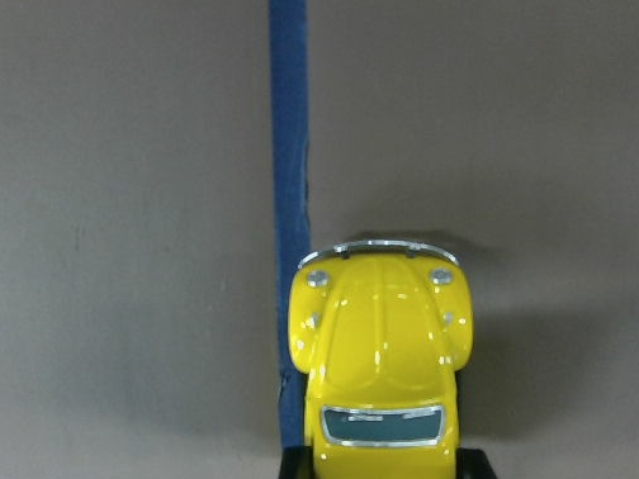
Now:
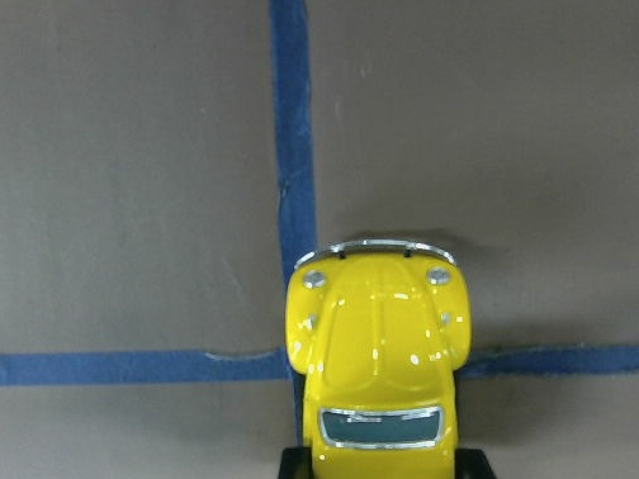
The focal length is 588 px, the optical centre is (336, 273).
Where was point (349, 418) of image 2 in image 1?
moved
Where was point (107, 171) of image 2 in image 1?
[118, 356]
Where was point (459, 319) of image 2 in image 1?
moved
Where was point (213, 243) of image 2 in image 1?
[217, 424]
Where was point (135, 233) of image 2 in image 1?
[143, 412]
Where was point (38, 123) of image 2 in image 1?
[55, 311]
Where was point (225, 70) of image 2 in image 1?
[232, 271]
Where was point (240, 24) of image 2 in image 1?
[247, 231]
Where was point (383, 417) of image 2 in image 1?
moved
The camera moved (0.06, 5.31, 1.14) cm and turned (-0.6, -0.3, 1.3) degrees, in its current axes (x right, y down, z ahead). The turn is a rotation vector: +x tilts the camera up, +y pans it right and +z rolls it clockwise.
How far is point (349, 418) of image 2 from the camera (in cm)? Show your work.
Match in image 1: it moved, so can't triangulate
Depth ≈ 13.5 cm
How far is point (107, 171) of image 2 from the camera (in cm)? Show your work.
Match in image 1: (118, 356)
Lens distortion: small
Without the rotation = (118, 356) rotated by (0.6, 0.3, -1.3) degrees = (124, 354)
Disparity in y = 354 − 171 = 183 px
Pixels from centre = 354 − 273 = 81 px
Depth = (focal length × move down − pixels from centre × move ahead) / disparity = (588 × 5.31 − 81 × 1.14) / 183 = (3122.28 − 92.34) / 183 = 3029.94 / 183 = 16.6 cm
